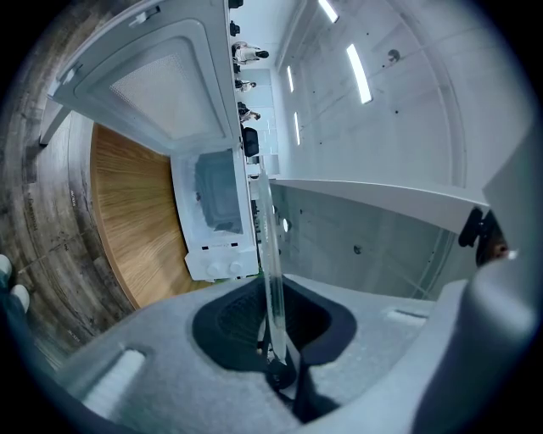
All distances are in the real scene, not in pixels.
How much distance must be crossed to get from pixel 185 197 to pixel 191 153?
14.6 cm

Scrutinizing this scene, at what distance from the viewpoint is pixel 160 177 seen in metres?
0.306

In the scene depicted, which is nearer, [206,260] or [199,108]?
[199,108]

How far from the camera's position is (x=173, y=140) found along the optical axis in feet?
0.863

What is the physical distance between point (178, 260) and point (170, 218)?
0.481ft

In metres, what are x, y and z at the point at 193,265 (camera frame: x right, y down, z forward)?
(-0.258, 0.169, 0.375)

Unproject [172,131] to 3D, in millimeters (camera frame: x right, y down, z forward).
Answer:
(-234, -200, 227)

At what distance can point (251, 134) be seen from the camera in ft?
4.535

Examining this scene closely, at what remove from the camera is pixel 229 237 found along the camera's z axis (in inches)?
16.12

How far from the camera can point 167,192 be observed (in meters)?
0.347

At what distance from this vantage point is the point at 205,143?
0.315 m

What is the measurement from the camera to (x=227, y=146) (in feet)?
1.136

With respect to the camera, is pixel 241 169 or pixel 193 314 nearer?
pixel 193 314

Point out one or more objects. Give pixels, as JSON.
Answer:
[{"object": "plate", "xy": [272, 270]}]

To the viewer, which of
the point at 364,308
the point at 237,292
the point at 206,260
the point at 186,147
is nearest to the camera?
the point at 364,308

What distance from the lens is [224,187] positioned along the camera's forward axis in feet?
1.372

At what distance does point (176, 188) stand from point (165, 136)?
0.529 ft

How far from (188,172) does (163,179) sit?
3.71 inches
